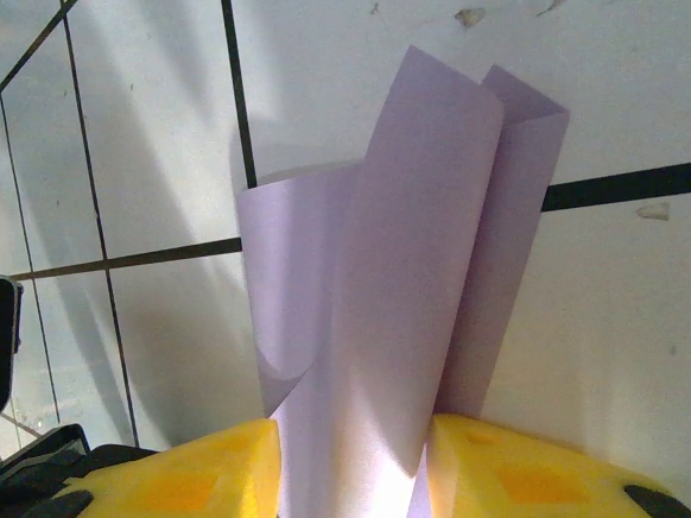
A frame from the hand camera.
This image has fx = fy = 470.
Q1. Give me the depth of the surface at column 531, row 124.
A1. Approx. 7.4cm.

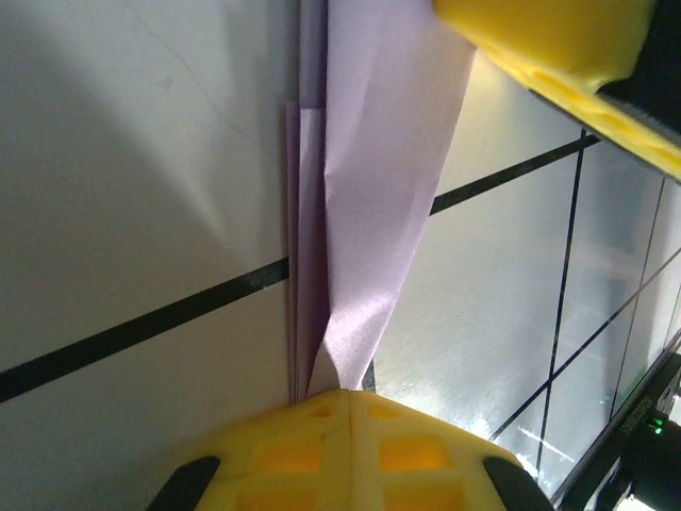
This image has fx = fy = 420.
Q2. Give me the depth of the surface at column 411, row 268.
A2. Approx. 9.9cm.

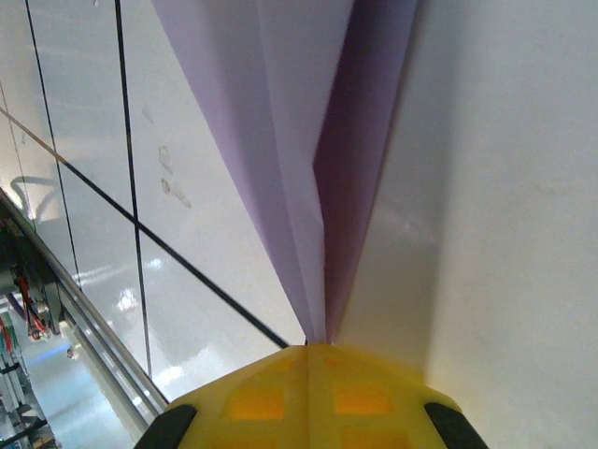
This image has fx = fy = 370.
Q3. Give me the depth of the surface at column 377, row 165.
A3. Approx. 7.0cm.

